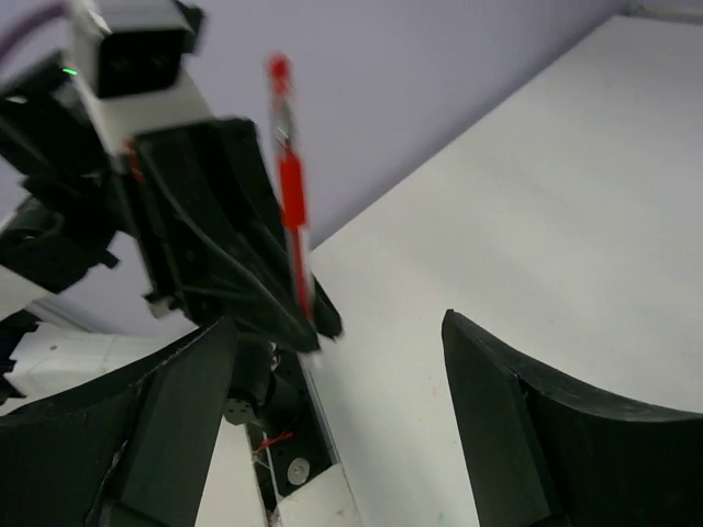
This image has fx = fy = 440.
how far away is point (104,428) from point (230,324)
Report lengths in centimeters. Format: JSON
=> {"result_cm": 7.2}
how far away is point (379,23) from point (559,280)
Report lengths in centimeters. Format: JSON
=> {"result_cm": 41.8}
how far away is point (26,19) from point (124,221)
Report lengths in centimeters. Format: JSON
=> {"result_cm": 36.6}
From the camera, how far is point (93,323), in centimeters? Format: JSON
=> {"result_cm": 72.7}
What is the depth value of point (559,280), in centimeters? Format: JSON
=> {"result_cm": 46.0}
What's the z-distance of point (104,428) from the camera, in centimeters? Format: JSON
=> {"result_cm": 7.2}
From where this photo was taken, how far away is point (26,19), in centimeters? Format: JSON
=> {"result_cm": 46.3}
